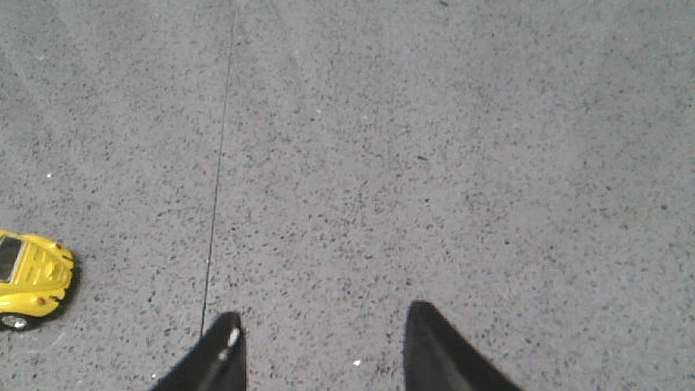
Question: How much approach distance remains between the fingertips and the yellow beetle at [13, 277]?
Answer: approx. 145 mm

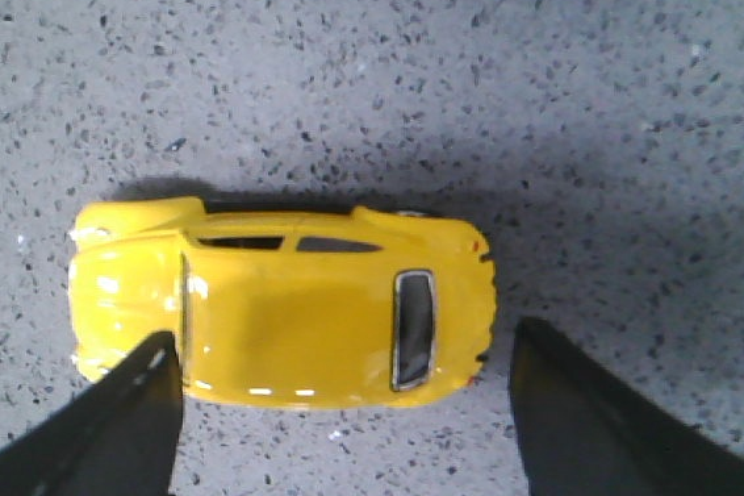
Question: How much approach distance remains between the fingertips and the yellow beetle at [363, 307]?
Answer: approx. 22 mm

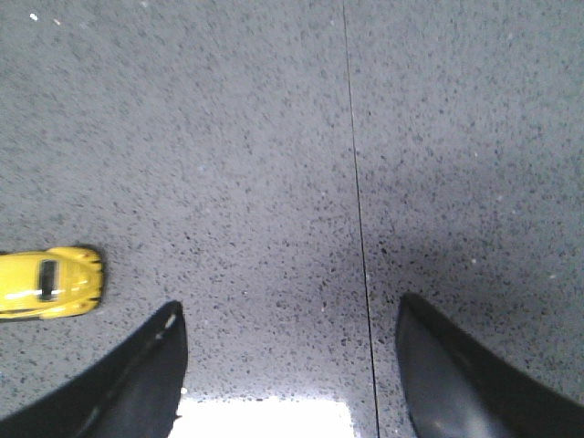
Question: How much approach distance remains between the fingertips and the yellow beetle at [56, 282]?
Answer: approx. 149 mm

